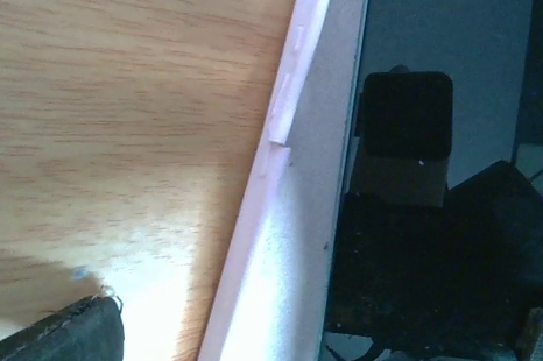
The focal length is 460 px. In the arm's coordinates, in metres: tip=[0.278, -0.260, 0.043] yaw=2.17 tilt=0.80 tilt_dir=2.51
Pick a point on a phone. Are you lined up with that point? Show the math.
Phone: pixel (521, 32)
Spot straight below the gripper: (242, 272)
Error right in the image: about 0.044 m
Error up in the image: about 0.061 m
Image right, in the arm's axes = (cos(yaw), sin(yaw)) = (cos(2.17), sin(2.17)) = (-0.564, 0.826)
Image up, in the arm's axes = (-sin(yaw), cos(yaw)) = (-0.826, -0.564)
Move = error right * image right + error up * image up = 0.044 * (-0.564, 0.826) + 0.061 * (-0.826, -0.564) = (-0.075, 0.002) m
Goal = tip + move = (0.278, -0.260) + (-0.075, 0.002) = (0.203, -0.258) m
Length of the move = sqrt((-0.075)^2 + 0.002^2) = 0.075 m
Lined up (within 0.02 m)? 0.075 >= 0.02, so no
